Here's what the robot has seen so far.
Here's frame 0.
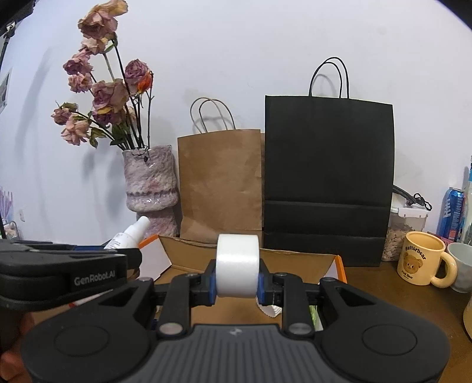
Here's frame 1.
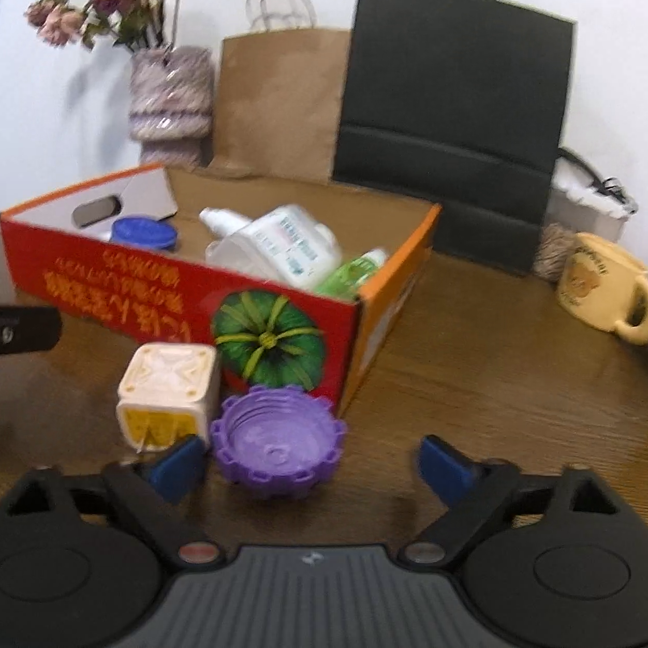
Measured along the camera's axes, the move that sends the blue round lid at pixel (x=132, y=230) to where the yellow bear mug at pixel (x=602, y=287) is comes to 45.3 centimetres right, 4.9 centimetres down and 2.2 centimetres back.
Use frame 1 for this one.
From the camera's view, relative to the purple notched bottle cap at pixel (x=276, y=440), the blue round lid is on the left.
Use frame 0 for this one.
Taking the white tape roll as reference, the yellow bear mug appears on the right side in the photo.
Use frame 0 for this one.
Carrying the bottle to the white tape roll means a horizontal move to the right in the frame.
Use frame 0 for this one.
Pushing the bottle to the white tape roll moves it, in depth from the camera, closer
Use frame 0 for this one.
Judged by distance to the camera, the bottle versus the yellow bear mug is closer.
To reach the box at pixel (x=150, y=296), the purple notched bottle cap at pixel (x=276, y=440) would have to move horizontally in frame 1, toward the left.
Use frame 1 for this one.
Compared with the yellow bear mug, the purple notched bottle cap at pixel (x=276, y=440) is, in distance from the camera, closer.
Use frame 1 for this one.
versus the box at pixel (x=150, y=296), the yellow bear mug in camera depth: farther
